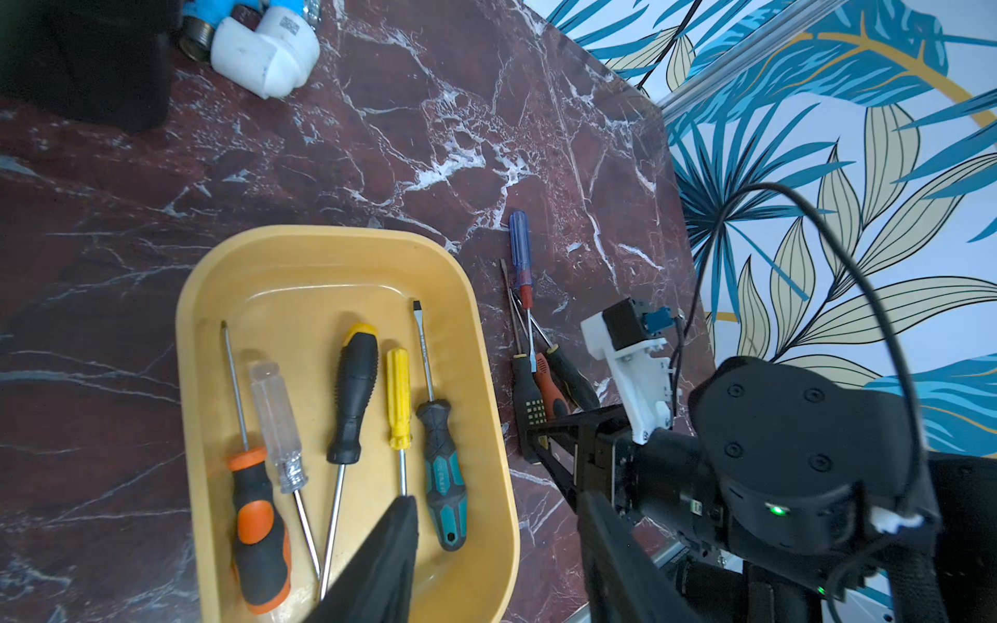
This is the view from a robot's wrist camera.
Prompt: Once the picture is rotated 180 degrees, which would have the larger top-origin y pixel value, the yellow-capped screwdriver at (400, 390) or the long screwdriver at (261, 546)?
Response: the yellow-capped screwdriver

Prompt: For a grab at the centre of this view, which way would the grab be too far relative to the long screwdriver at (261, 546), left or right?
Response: right

